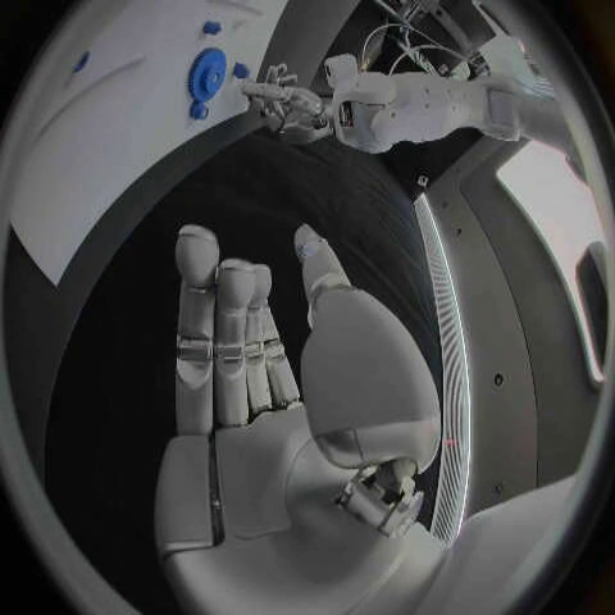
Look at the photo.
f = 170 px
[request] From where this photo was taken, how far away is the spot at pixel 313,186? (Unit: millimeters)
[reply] Its depth is about 1066 mm.
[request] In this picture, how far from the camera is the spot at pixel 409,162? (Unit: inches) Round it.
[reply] It's about 76 in away.
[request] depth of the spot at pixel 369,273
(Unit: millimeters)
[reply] It's about 1120 mm away.
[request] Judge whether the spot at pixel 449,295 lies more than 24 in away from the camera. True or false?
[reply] true
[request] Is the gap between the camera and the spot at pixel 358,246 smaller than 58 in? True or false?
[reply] true
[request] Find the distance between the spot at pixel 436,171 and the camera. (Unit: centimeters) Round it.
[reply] It's roughly 178 cm from the lens.
